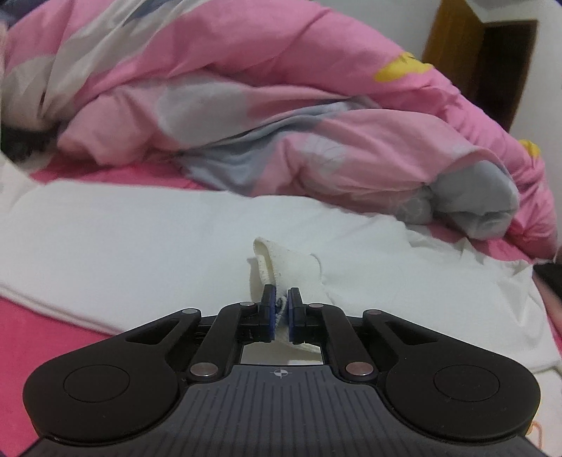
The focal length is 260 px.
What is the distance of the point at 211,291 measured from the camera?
0.18 meters

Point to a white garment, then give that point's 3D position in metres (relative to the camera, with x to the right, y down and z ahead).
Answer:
(140,253), at (-0.109, 0.017, 0.183)

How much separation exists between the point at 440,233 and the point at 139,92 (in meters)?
0.46

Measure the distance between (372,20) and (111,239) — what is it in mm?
2527

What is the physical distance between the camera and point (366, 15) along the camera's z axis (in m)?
1.62

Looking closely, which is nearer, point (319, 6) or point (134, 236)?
point (134, 236)

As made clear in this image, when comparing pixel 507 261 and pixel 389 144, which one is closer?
pixel 389 144

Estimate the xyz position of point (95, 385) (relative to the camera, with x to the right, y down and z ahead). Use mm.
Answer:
(-47, 39, 45)

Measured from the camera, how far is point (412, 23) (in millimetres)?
1555

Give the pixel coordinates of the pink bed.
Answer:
(31, 330)

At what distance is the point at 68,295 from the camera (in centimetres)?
12.9

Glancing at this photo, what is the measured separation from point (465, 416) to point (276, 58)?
325 mm

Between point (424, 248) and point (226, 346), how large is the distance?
0.31 metres

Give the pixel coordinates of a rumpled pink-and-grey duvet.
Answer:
[246,116]

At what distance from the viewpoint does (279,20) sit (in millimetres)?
223

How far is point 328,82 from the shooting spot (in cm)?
28.5

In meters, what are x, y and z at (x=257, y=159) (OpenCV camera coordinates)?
(-0.027, -0.080, 0.287)

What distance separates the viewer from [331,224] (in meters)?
0.27

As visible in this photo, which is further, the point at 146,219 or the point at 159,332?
the point at 146,219

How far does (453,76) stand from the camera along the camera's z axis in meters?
1.65
